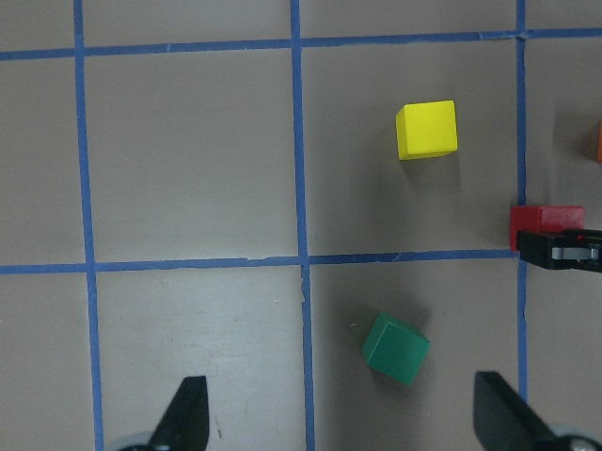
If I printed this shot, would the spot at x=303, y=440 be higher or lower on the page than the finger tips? lower
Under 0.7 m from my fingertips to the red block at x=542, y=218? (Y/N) Y
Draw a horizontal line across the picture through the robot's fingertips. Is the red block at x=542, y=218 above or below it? above
